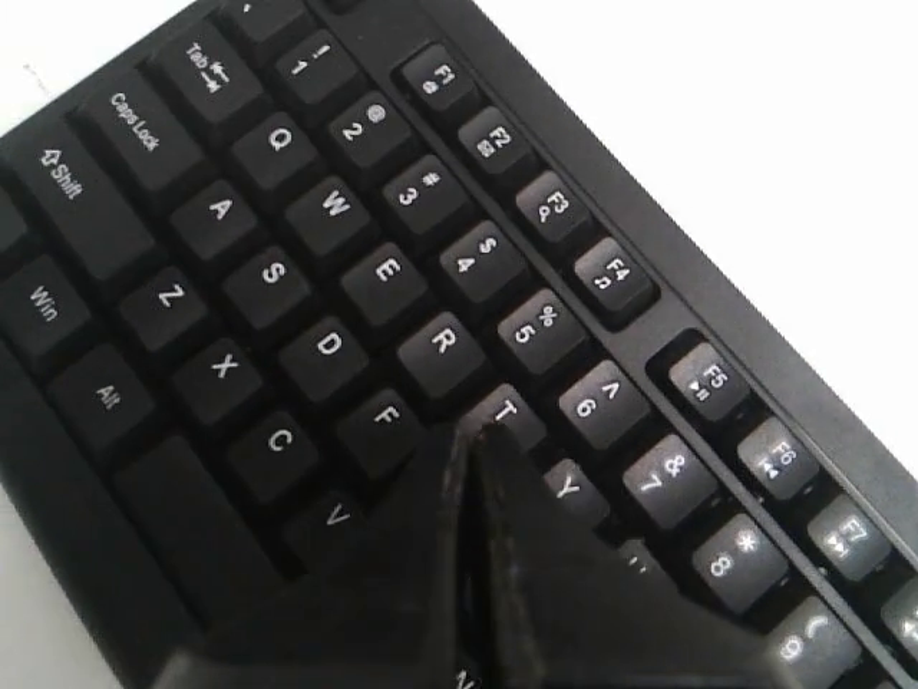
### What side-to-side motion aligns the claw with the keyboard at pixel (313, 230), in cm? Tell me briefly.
It's 3.2 cm to the left.

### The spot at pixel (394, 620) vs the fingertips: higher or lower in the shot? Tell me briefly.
The spot at pixel (394, 620) is lower in the shot.

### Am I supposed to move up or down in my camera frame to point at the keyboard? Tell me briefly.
That's a move up.

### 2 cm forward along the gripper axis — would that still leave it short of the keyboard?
yes

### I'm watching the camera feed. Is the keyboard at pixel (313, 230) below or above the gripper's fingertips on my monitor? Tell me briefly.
The keyboard at pixel (313, 230) appears above the gripper's fingertips in the 2D image.

